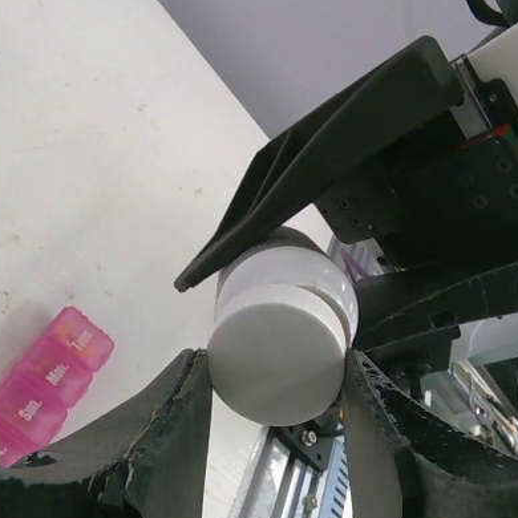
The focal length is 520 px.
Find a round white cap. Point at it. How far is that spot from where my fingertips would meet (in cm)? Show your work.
Where the fingertips would meet: pixel (278, 362), depth ≈ 14.9 cm
Round white cap: pixel (275, 349), depth ≈ 14.0 cm
Forward = object depth − fingertip depth = 14.0 − 14.9 = -0.9 cm
Right of the fingertips ≈ -0.1 cm
Down from the fingertips ≈ -0.4 cm
Distance = √(forward² + right² + down²) = √((-0.9)² + (-0.1)² + (-0.4)²) = 1.0 cm
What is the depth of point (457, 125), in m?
0.177
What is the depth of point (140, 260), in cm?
41.0
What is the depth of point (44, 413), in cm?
27.8
